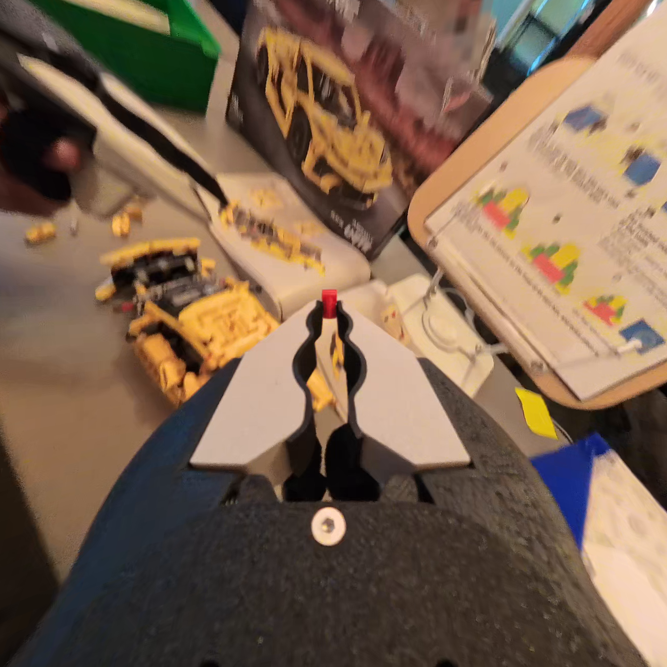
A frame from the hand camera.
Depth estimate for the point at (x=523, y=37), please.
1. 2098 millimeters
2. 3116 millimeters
2.
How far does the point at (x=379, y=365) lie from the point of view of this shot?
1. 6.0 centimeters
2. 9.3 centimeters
2.
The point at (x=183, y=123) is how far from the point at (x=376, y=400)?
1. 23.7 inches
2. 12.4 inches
1.
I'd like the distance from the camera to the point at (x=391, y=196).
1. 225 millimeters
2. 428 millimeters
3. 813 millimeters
2.
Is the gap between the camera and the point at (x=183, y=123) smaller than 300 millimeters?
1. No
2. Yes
1.
